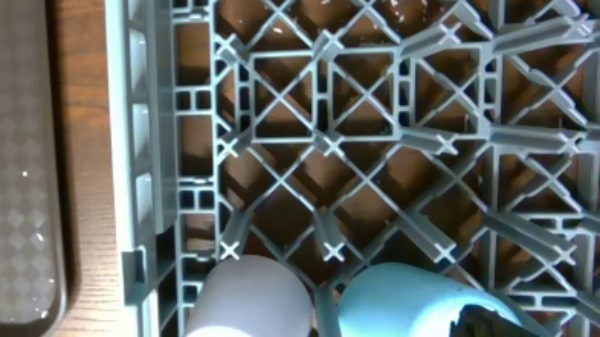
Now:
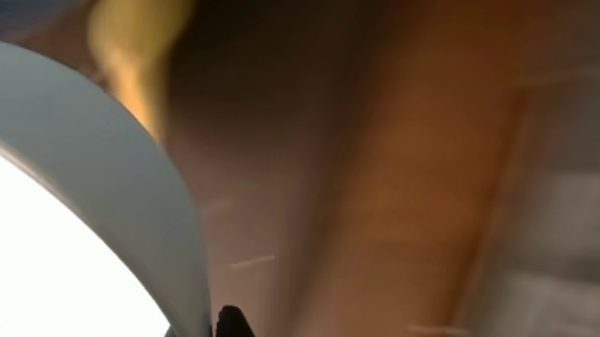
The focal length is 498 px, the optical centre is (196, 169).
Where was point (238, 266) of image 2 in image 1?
[16, 181]
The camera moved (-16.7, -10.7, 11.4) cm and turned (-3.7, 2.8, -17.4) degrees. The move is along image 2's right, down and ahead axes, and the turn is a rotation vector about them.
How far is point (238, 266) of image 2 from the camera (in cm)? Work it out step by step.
Same point in image 1: (16, 181)
Lens distortion: small
With the camera's turn undone = (16, 181) rotated by (3.7, -2.8, 17.4) degrees = (-3, 90)
Disparity in x = -3 - 238 = -241 px
Pixels from centre = -3 - 196 = -199 px
Depth = (focal length * move right - pixels from centre * move ahead) / disparity = (498 * (-16.7) - (-199) * 11.4) / (-241) = (-8316.6 - (-2268.6)) / (-241) = -6048 / (-241) = 25.1 cm
